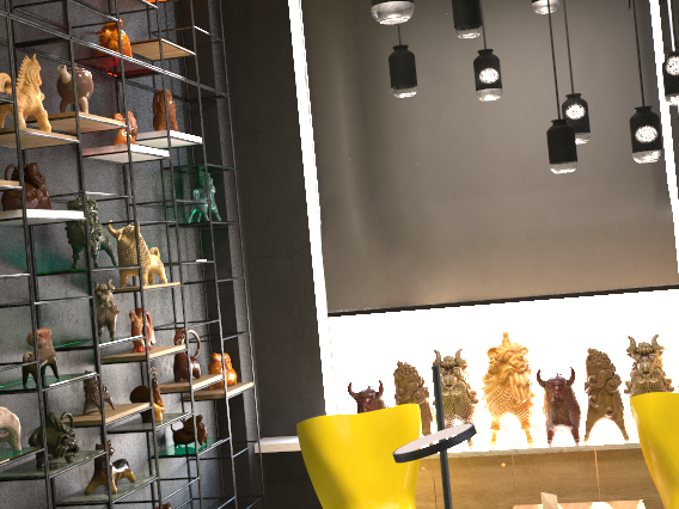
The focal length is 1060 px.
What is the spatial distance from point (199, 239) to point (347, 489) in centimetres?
205

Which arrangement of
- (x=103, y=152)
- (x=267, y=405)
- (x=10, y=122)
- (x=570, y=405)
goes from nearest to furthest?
(x=10, y=122), (x=103, y=152), (x=570, y=405), (x=267, y=405)

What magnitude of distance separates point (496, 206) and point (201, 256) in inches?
73.1

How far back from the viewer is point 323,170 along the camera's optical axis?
22.2 ft

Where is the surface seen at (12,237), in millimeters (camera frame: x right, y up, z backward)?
(-1386, 75, -4539)

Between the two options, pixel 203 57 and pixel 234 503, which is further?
pixel 203 57

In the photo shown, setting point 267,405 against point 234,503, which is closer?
point 234,503

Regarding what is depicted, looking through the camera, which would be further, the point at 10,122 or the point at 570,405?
the point at 570,405

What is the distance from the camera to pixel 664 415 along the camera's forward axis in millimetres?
5000

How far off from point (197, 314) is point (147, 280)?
0.72m

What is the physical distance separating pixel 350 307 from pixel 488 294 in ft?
2.88

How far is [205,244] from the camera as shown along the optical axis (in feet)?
21.8

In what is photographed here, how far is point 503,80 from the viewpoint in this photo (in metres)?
6.47

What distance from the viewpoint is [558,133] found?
14.9 ft

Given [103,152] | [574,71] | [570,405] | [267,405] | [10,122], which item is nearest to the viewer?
[10,122]

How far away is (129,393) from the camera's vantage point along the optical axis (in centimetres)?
549

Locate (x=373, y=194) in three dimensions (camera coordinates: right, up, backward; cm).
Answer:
(22, 38, -666)

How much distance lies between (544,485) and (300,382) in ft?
5.73

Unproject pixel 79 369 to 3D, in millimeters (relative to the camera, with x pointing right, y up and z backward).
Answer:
(-1214, -538, -5003)

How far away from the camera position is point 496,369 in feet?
19.2

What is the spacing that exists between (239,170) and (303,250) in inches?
26.5

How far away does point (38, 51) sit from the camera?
487 cm

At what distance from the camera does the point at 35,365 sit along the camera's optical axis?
4125 millimetres
